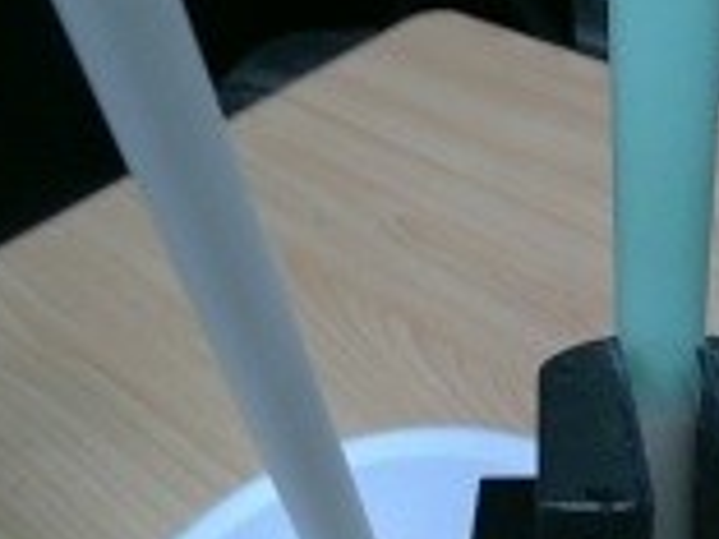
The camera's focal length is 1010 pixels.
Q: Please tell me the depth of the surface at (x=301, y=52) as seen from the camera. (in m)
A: Close to 1.803 metres.
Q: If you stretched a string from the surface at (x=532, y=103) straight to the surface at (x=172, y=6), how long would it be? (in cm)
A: 44.0 centimetres or so.
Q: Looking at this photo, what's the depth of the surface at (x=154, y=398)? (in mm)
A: Roughly 466 millimetres.
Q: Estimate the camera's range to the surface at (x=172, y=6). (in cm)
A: About 17.3 centimetres from the camera.
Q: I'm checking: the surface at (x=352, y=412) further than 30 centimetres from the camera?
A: Yes
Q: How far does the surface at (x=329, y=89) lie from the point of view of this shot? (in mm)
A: Roughly 650 millimetres.
